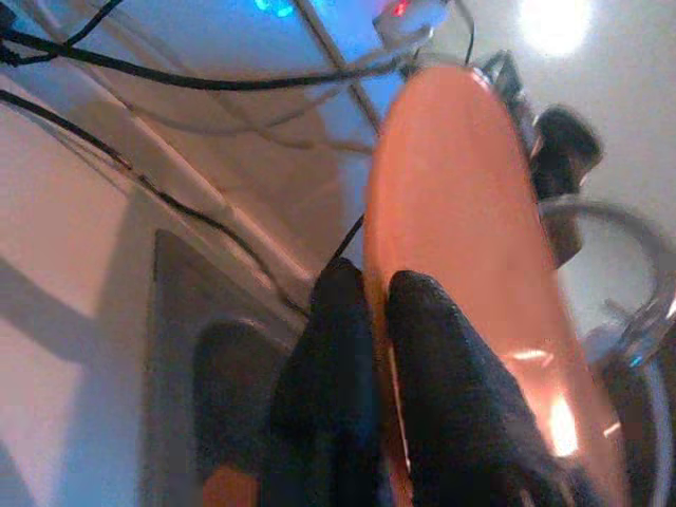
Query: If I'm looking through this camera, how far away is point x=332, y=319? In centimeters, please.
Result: Depth: 7.4 centimeters.
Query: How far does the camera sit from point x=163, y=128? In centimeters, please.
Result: Somewhere near 36.1 centimeters.
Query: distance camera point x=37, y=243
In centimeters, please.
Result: I'd say 21.9 centimeters.
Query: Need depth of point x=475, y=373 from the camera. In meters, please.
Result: Approximately 0.063 meters.
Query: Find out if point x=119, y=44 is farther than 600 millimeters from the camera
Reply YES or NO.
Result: NO
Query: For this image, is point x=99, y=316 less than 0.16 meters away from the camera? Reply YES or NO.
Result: NO
